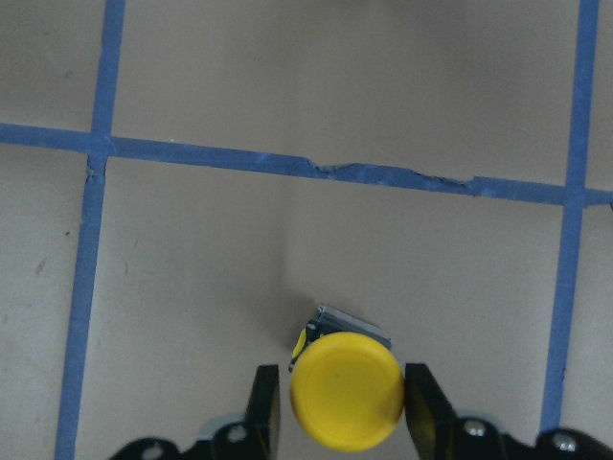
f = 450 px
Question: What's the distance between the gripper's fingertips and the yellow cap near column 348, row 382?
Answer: 18 millimeters

